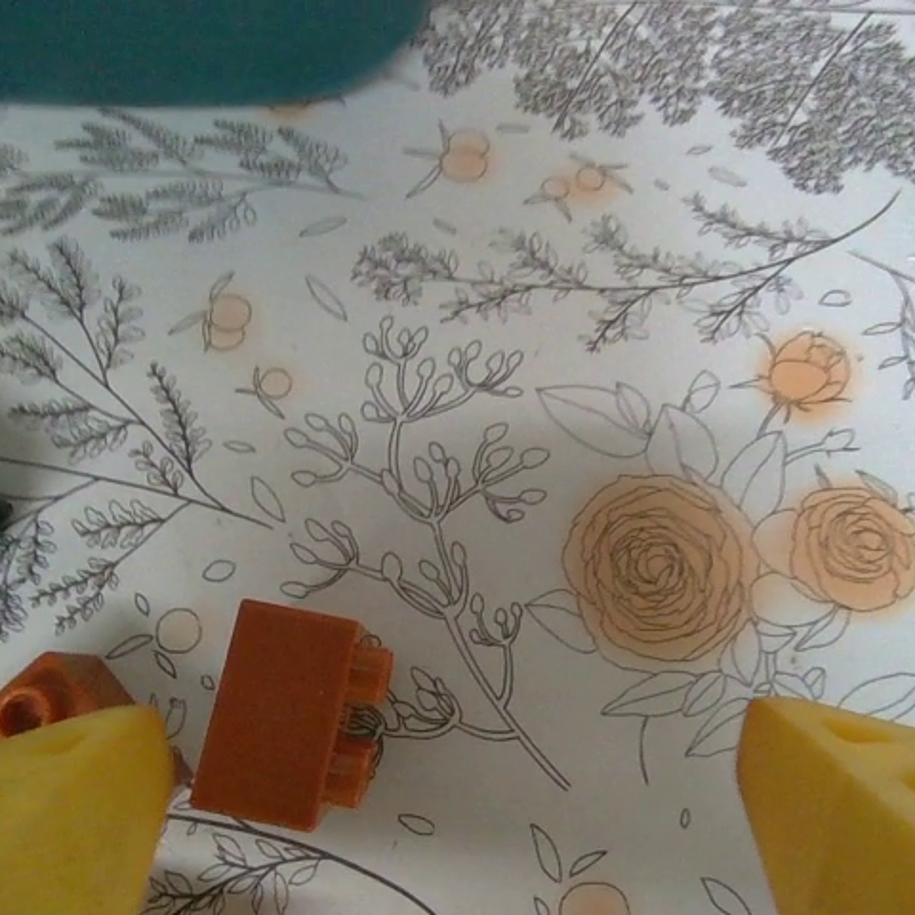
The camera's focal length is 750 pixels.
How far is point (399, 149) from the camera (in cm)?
17.9
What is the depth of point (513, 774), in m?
0.14
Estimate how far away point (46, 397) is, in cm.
16.0
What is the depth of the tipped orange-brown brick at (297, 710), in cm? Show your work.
Real size ≈ 3.1 cm
Edges: (273, 823), (319, 613)
Size in the image = sqrt((319 - 273)^2 + (823 - 613)^2) = 215 px
Distance = focal length * real size / size in the image = 750 * 3.1 / 215 = 10.8 cm
